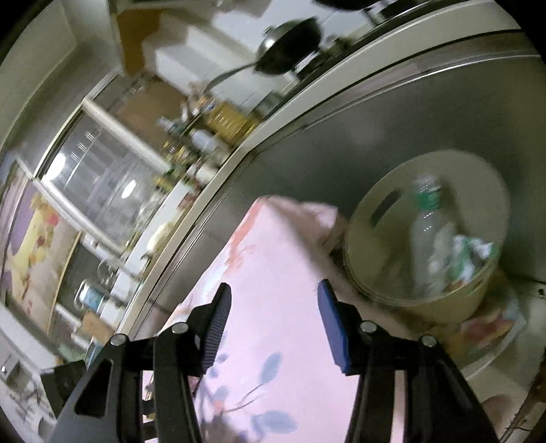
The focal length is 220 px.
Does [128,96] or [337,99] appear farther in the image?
[128,96]

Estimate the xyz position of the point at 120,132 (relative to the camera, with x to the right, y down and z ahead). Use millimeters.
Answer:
(-1052, -638, 1121)

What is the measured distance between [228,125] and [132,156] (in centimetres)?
78.7

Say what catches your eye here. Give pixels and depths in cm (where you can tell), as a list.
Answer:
- clear plastic bottle [426,226]
- black pan [290,48]
- round beige bin [363,236]: 28.3 cm

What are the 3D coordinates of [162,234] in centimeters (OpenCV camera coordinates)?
(-59.9, 6.2, 105.3)

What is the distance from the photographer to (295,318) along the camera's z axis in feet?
0.697

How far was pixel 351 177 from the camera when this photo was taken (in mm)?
596

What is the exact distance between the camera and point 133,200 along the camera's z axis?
48.38 inches

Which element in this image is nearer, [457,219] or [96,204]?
[457,219]

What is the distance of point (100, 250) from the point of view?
108.1 cm

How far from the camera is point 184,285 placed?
0.799 meters

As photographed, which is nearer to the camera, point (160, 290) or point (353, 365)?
point (353, 365)

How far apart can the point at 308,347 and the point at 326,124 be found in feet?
1.550

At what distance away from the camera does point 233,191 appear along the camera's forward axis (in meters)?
0.871

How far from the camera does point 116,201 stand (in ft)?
3.941

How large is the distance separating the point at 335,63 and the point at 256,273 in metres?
0.456

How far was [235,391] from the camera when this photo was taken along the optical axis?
202 mm

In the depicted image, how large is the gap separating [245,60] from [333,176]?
0.836m
